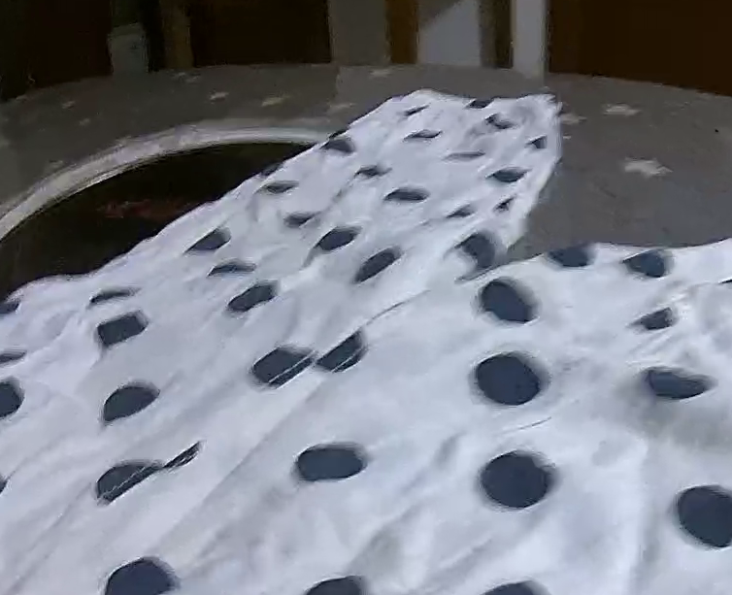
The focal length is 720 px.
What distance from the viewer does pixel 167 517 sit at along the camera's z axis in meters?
0.178

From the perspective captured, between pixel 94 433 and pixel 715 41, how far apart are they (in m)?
2.370

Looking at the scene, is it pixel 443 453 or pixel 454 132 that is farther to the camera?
pixel 454 132

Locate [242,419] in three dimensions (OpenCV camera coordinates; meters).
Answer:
(-0.037, 0.034, 0.207)

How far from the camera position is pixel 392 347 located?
22.9cm

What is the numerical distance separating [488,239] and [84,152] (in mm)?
393

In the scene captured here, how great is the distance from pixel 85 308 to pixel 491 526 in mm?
202

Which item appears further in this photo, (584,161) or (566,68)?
(566,68)

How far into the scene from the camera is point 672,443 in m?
0.182

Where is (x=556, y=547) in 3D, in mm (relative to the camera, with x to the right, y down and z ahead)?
(44, 58, 158)

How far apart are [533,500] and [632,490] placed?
1.04 inches

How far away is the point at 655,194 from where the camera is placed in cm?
35.1

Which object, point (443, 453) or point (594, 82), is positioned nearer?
point (443, 453)

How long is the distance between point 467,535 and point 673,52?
2.385 metres

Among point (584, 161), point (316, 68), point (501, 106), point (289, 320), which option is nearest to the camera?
point (289, 320)

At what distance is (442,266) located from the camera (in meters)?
0.265

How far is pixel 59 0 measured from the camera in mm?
3292

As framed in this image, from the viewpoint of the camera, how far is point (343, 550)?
16.5 centimetres

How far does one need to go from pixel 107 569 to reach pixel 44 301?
0.165 metres

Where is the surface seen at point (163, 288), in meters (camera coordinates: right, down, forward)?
(-0.086, -0.006, 0.299)

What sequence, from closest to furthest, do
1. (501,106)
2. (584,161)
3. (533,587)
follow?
(533,587) < (584,161) < (501,106)

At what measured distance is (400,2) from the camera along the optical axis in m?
1.565

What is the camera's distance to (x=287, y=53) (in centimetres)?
266.4
